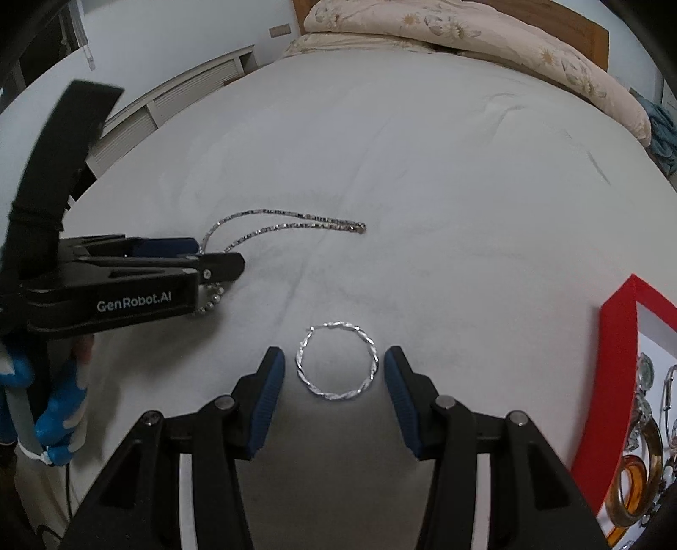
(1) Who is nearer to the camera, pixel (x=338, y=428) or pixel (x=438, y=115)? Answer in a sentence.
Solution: From the camera's viewpoint, the closer of pixel (x=338, y=428) and pixel (x=438, y=115) is pixel (x=338, y=428).
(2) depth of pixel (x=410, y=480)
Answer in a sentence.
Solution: Pixel (x=410, y=480) sits 8.4 centimetres from the camera.
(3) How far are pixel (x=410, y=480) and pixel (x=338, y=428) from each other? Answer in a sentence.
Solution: Pixel (x=410, y=480) and pixel (x=338, y=428) are 4.1 centimetres apart.
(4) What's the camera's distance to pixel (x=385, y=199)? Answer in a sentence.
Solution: Pixel (x=385, y=199) lies at roughly 17.7 centimetres from the camera.
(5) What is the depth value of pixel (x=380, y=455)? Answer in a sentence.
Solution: The camera is separated from pixel (x=380, y=455) by 9.3 centimetres.
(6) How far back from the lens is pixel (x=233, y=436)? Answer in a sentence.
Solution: Along the camera's viewing axis, pixel (x=233, y=436) is 6.4 centimetres out.
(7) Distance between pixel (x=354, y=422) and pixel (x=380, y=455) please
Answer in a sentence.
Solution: The estimated distance from pixel (x=380, y=455) to pixel (x=354, y=422) is 2.0 centimetres.
